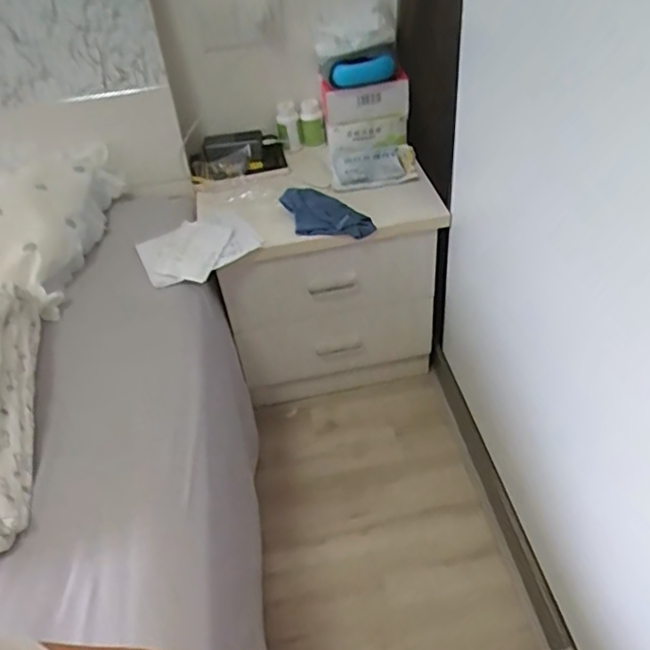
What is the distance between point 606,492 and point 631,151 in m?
0.656

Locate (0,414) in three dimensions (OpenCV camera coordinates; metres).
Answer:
(-0.409, 0.113, 0.747)

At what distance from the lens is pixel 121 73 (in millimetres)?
1090

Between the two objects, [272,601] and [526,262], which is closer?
[272,601]

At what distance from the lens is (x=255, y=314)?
123.8 centimetres

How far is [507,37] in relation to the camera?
95.9cm

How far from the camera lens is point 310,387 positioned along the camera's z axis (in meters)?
1.417

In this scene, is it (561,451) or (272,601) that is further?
(561,451)

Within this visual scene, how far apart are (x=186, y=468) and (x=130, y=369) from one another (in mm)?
207

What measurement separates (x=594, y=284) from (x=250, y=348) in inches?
29.03

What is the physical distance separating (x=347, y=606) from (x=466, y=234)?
2.426 ft

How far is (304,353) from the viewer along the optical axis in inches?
52.66

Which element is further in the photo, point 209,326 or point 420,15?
point 420,15

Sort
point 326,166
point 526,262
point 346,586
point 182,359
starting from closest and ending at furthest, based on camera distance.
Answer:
point 182,359 → point 346,586 → point 526,262 → point 326,166

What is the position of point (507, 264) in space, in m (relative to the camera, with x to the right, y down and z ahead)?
(0.378, -0.126, 1.225)

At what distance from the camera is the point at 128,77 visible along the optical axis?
3.582 ft

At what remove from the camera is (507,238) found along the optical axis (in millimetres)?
1193

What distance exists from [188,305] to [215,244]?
145mm

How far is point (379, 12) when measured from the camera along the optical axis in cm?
113.2

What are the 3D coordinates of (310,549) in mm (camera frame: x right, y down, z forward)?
(-29, 440, 1160)

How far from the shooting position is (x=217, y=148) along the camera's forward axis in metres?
1.288

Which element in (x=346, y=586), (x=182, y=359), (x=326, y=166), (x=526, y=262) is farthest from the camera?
(x=326, y=166)

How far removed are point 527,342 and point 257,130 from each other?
756 millimetres
